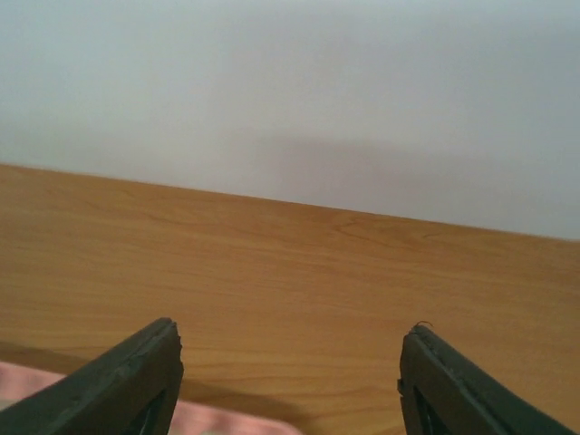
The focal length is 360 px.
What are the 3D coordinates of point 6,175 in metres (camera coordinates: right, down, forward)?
(-0.309, -0.045, 0.382)

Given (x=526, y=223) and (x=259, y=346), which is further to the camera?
(x=526, y=223)

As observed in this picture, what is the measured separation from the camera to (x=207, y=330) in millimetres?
292

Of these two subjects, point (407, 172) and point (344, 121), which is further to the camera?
point (407, 172)

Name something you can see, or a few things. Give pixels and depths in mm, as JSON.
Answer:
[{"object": "pink tray", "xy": [217, 420], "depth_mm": 251}]

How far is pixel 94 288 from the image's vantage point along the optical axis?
31.2 centimetres

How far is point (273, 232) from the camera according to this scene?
0.342m

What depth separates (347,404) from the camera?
0.861 ft

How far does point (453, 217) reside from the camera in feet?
1.116

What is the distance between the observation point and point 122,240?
0.338 metres

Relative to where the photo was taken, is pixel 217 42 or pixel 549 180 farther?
pixel 549 180

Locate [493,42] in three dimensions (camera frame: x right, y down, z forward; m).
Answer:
(0.116, -0.100, 0.201)

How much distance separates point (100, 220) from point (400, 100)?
0.297m

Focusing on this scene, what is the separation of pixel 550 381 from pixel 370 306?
14.4 centimetres

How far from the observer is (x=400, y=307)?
0.302 m

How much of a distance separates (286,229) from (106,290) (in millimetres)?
170

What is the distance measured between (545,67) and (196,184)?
0.979ft

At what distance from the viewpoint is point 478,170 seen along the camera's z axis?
0.283 metres
